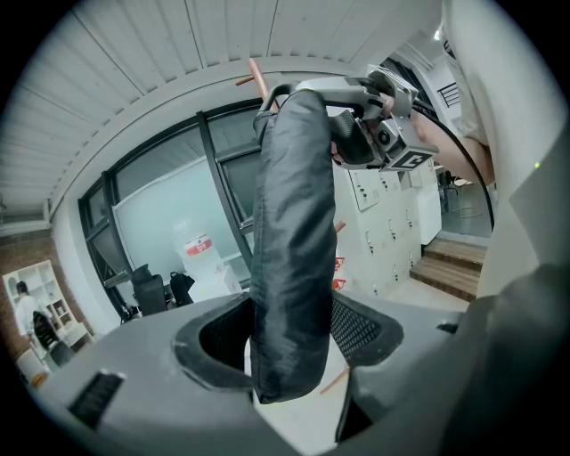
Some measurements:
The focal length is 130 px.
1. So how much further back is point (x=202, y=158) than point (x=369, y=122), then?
Approximately 121.0 cm.
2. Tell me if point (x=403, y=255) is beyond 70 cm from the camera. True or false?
True.
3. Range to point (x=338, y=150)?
Approximately 16.4 cm.
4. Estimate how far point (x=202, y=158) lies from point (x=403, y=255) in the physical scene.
Approximately 245.7 cm.
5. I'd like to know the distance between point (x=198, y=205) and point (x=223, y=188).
Approximately 39.6 cm.
